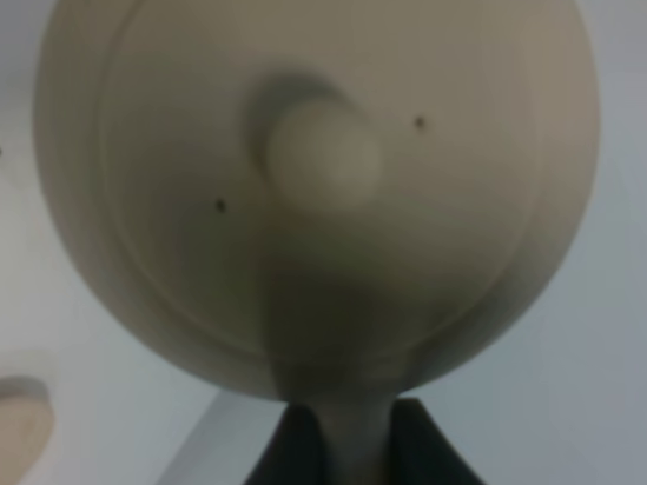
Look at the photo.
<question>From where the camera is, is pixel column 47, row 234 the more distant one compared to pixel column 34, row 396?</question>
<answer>no</answer>
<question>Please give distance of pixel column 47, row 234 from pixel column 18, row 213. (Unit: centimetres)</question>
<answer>2.1</answer>
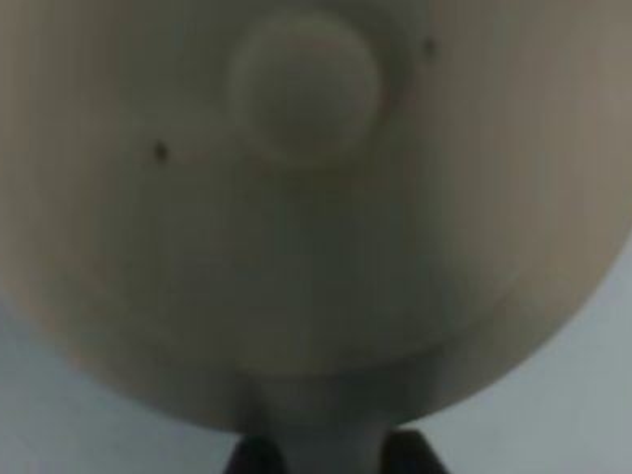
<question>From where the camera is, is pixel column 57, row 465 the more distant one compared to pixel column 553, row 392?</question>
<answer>no</answer>
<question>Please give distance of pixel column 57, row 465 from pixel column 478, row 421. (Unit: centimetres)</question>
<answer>12.7</answer>
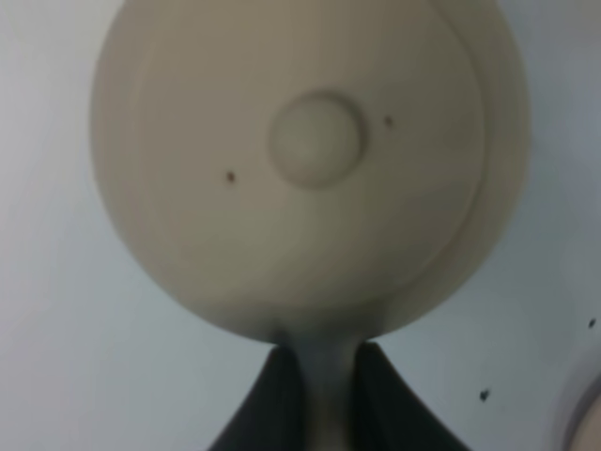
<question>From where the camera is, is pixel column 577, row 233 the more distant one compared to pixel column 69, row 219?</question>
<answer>yes</answer>
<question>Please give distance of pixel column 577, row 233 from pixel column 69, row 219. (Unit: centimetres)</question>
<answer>20.9</answer>
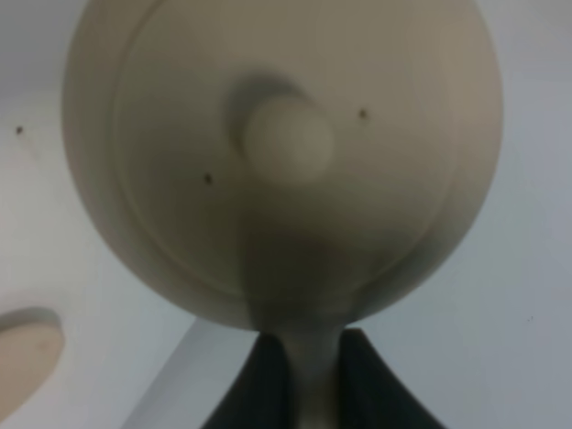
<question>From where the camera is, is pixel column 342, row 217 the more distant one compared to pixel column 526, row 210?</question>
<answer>no</answer>
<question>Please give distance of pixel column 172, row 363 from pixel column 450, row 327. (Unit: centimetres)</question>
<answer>27.9</answer>
